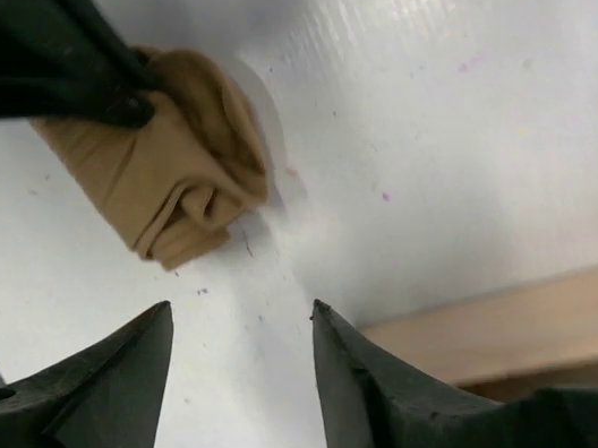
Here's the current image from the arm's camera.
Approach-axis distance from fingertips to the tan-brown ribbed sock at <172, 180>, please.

approx. 4.6 cm

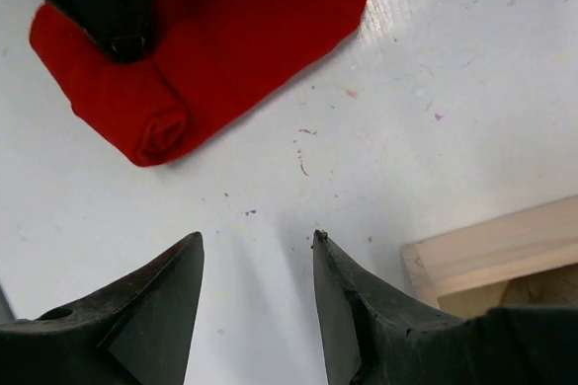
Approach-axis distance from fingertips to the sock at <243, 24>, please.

approx. 9.6 cm

